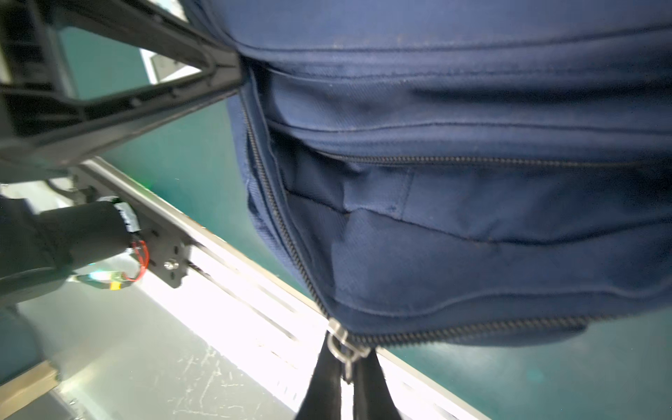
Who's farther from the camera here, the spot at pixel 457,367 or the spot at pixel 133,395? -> spot at pixel 133,395
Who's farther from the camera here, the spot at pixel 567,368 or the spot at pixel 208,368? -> spot at pixel 208,368
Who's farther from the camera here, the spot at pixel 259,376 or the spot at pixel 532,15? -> spot at pixel 259,376
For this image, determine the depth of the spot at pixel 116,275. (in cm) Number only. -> 30.8
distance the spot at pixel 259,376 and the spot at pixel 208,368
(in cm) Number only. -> 8.7
